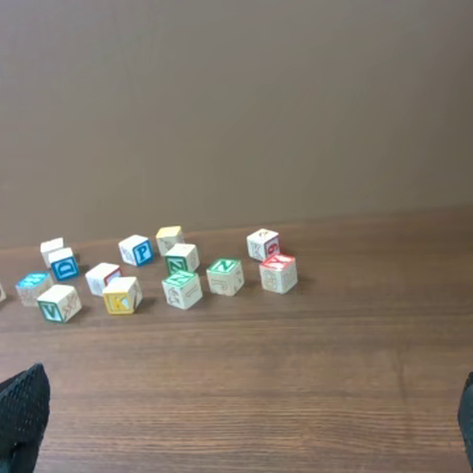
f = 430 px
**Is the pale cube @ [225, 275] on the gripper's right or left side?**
Left

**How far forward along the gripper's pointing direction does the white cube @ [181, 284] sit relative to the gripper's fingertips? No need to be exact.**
323 millimeters

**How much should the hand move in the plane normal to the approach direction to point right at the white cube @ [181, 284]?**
Left 80 millimeters and down 167 millimeters

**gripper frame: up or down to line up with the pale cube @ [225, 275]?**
Down

